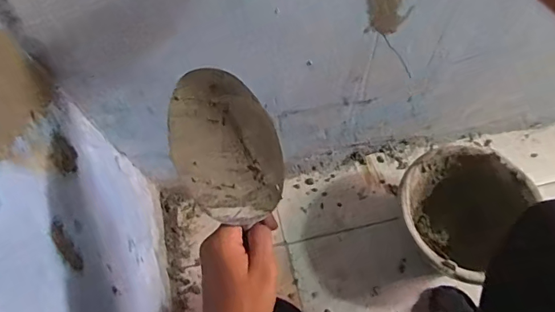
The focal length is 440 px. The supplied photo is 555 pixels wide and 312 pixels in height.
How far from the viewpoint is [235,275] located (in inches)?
15.21

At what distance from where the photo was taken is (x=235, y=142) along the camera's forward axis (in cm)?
43.6

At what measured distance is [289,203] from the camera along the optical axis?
996 mm

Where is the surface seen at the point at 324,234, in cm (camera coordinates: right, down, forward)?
(10.2, 17.2, 96.3)

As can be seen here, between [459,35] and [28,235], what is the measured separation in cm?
66.5

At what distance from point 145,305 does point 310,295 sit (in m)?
0.34

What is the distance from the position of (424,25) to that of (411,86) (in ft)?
0.55

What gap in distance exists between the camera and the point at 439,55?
2.455ft

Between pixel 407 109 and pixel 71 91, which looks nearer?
pixel 71 91

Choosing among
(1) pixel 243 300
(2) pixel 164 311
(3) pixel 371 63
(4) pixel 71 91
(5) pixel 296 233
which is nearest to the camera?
(1) pixel 243 300

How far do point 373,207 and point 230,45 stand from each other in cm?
54.7

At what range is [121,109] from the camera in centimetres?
66.9

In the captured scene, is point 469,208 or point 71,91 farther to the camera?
point 469,208

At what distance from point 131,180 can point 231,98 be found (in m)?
0.44

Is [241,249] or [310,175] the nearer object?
[241,249]

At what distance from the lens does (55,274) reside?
1.554 ft

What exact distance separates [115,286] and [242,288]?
1.094ft

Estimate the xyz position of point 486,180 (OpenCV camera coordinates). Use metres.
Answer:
(0.408, 0.047, 0.860)

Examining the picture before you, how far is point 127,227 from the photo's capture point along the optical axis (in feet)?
2.43

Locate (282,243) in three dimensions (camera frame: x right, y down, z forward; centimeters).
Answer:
(1.2, 19.1, 95.7)

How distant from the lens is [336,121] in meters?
0.88

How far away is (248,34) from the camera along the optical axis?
583 mm

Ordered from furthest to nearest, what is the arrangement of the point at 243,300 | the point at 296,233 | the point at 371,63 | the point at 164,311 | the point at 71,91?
1. the point at 296,233
2. the point at 164,311
3. the point at 371,63
4. the point at 71,91
5. the point at 243,300
